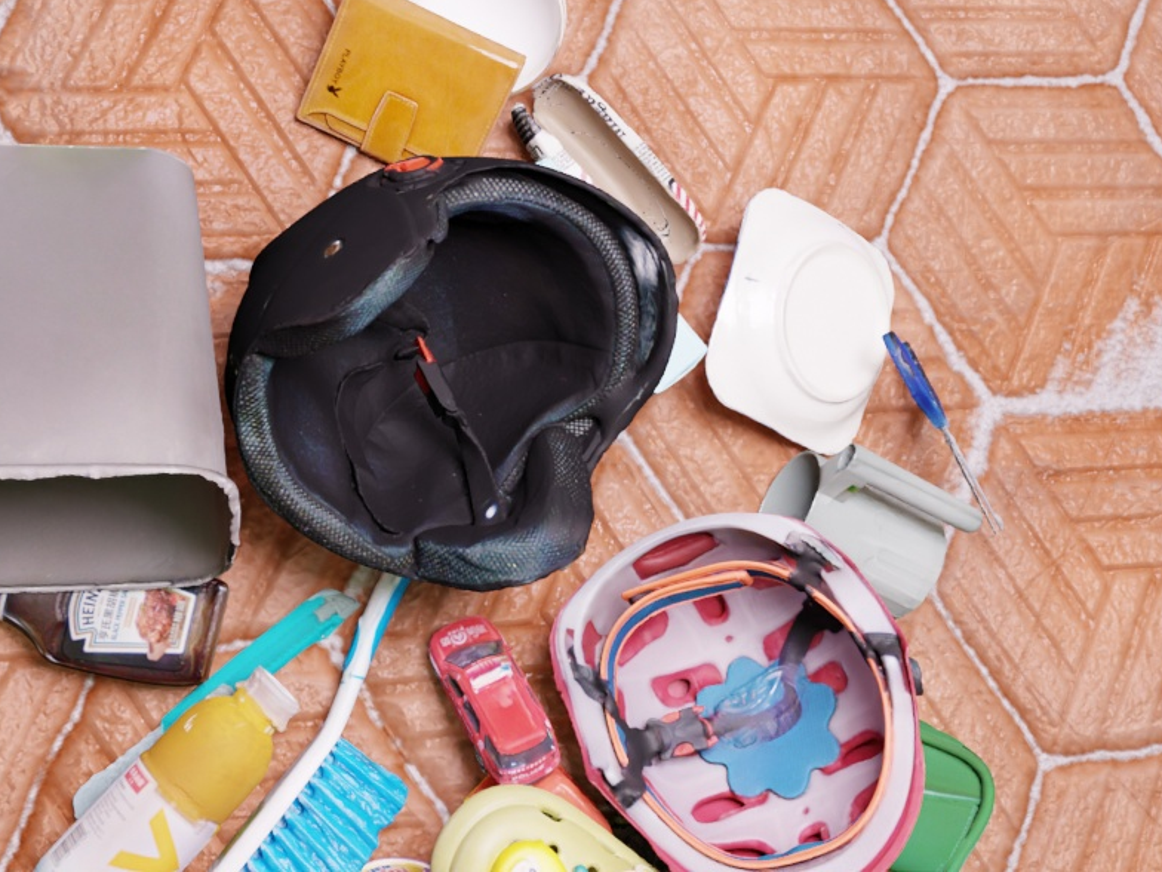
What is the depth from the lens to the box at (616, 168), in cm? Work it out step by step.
Edges: (531, 90), (695, 255)
True size across the view ~ 16.3 cm
Size in pixels = sqrt((695 - 531)**2 + (255 - 90)**2) = 233 px
Focal length ~ 1360 px
Depth = focal length * true size / size in pixels = 1360 * 16.3 / 233 = 95.1 cm
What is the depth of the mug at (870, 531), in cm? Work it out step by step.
Edges: (785, 464), (937, 582)
True size across the view ~ 13.0 cm
Size in pixels = sqrt((937 - 785)**2 + (582 - 464)**2) = 192 px
Depth = focal length * true size / size in pixels = 1360 * 13.0 / 192 = 92.1 cm
